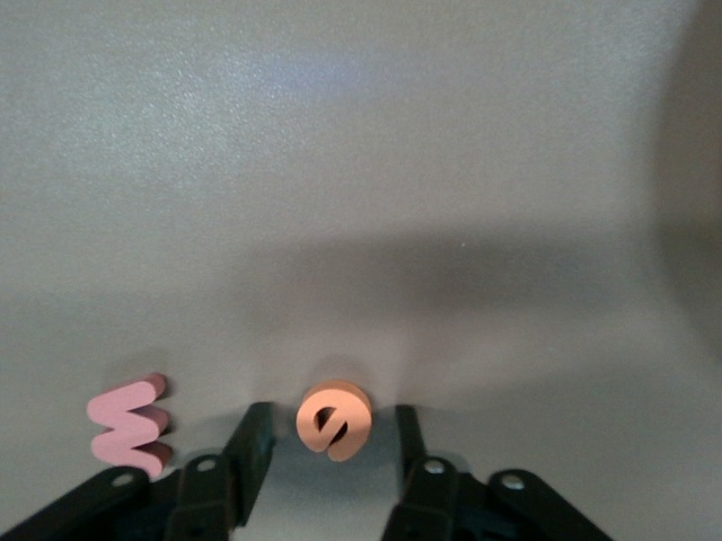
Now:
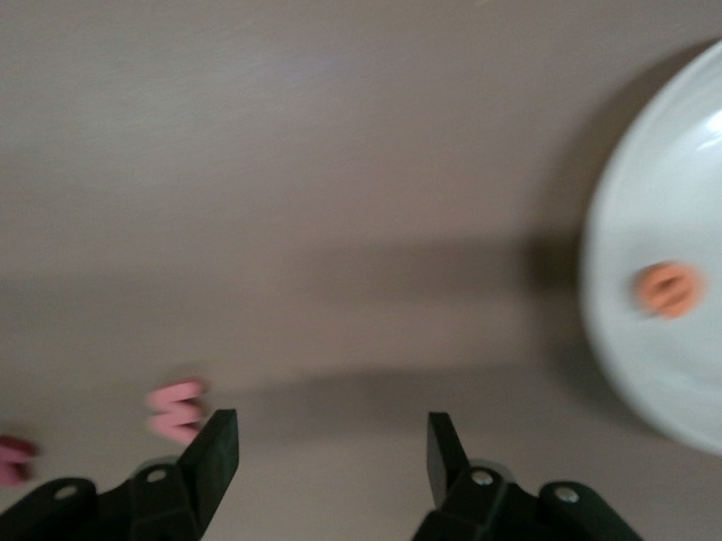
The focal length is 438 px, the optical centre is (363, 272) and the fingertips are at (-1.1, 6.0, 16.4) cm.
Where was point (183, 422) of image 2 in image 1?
[141, 440]
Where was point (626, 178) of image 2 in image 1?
out of view
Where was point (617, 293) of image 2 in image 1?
out of view
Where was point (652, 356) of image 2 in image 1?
out of view
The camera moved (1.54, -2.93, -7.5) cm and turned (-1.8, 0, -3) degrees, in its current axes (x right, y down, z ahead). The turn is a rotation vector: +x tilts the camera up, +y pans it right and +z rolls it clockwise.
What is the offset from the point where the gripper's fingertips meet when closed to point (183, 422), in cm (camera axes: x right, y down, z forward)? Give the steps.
In image 1: (141, 440)
Lens distortion: small
Without the rotation = (141, 440) rotated by (1.8, 0, 3) degrees = (135, 413)
Shift in x = 135 - 183 = -48 px
Pixels from centre = 135 - 363 = -228 px
Depth = (focal length * move right - pixels from centre * move ahead) / shift = (438 * 1.54 - (-228) * (-7.5)) / (-48) = (674.52 - 1710) / (-48) = -1035.48 / (-48) = 21.6 cm
Right of the camera = (x - centre x) * depth / focal length = (183 - 363) * 21.6 / 438 = -8.9 cm
Down from the camera = (y - centre y) * depth / focal length = (422 - 272) * 21.6 / 438 = 7.4 cm
From the fingertips = (right, down, depth) - fingertips = (-8.9, 7.4, 21.6) - (-1.1, 6.0, 16.4) = (-7.8, 1.4, 5.2) cm
Between the fingers? no
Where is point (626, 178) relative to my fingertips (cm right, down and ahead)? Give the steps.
In image 1: out of view, so can't triangulate
Depth by eye ≈ 18.9 cm
Right of the camera ≈ 11.5 cm
Down from the camera ≈ -4.1 cm
From the fingertips = (right, down, depth) - fingertips = (11.5, -4.1, 18.9) - (-1.1, 6.0, 16.4) = (12.6, -10.1, 2.5) cm
Between the fingers? no
